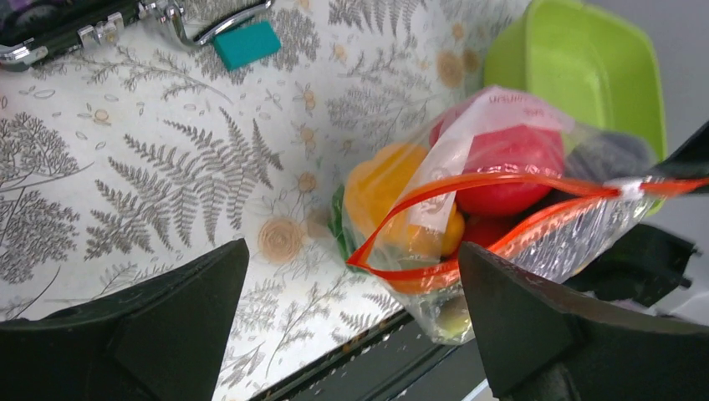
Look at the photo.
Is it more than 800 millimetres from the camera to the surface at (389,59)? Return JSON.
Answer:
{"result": false}
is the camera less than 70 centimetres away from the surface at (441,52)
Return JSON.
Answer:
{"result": true}
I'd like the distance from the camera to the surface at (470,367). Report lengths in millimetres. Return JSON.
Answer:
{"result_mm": 421}
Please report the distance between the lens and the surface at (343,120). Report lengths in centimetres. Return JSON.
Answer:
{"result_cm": 35.2}
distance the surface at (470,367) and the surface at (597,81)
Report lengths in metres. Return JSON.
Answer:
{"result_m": 0.518}
